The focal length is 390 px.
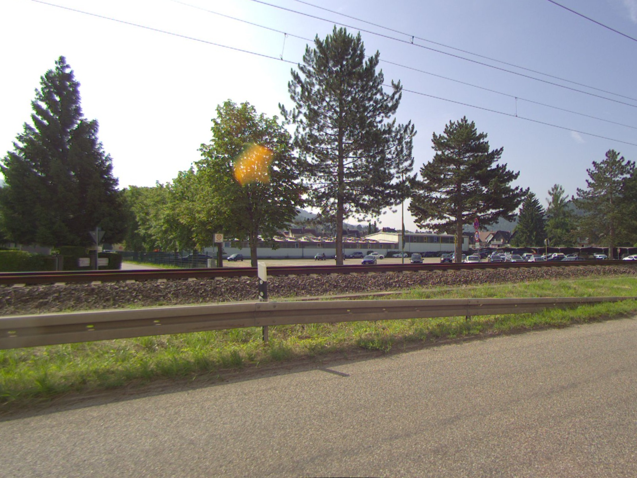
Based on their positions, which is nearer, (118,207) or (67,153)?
(67,153)

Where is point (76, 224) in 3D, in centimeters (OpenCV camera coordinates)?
(-1573, -90, 2683)

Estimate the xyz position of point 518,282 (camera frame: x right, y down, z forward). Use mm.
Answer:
(6087, 1261, 11528)

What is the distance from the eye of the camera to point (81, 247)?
24615 mm

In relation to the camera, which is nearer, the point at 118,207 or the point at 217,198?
the point at 217,198

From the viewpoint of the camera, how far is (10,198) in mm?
24107

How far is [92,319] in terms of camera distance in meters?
6.54

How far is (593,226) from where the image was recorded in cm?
4471

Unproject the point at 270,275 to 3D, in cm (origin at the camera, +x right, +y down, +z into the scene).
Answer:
(-128, 94, 1065)

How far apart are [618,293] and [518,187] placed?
80.3 ft

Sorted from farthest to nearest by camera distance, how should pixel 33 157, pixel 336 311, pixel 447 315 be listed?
pixel 33 157, pixel 447 315, pixel 336 311

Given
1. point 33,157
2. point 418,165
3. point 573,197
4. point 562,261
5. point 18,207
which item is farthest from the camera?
point 573,197

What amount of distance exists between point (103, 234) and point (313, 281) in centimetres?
2116

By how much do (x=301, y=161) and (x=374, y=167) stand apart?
4.75 metres

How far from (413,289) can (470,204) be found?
29.6m

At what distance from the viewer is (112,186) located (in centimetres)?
2820

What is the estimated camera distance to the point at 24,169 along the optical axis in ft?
82.1

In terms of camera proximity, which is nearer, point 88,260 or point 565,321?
point 565,321

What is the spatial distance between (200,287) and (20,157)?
23740mm

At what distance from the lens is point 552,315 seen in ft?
24.6

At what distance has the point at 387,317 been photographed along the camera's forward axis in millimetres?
6234

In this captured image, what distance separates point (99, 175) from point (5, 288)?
73.0ft

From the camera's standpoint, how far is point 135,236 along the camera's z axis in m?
58.6
